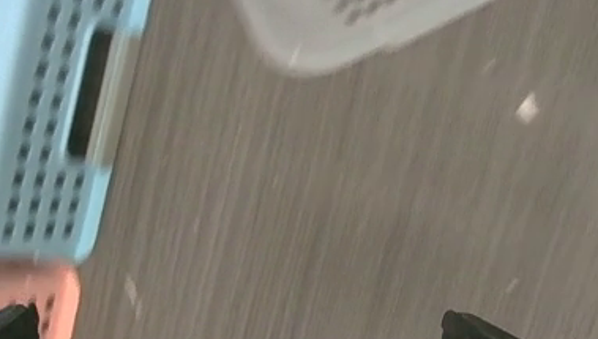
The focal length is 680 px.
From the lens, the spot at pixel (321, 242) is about 14.2 inches away.
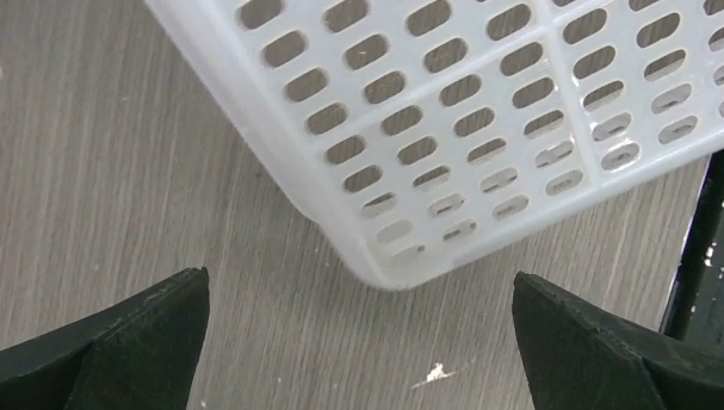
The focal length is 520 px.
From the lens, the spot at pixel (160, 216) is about 10.8 inches away.
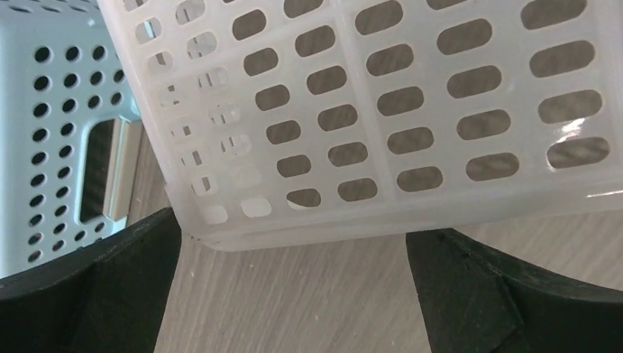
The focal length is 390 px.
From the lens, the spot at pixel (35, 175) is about 8.3 inches away.
